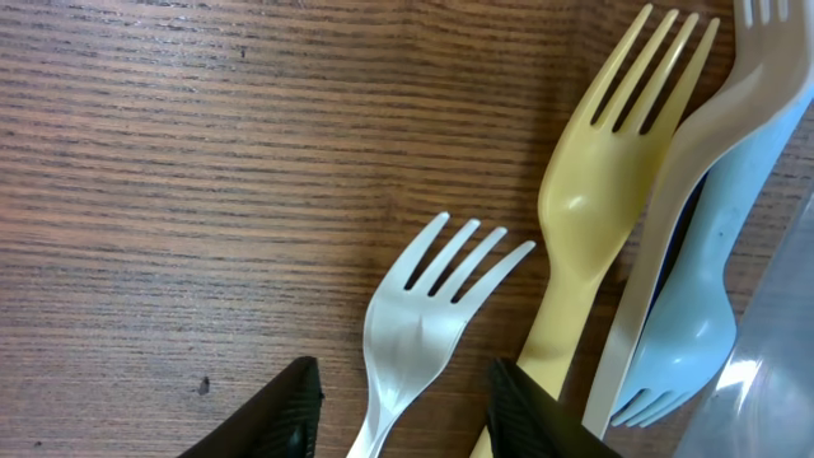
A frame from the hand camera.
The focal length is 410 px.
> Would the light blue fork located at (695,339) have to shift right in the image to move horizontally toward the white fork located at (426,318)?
No
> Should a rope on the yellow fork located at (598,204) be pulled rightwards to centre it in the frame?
No
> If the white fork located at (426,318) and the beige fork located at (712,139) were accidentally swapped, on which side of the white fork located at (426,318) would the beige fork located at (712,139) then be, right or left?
Left
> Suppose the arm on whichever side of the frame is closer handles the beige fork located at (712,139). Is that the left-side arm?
No
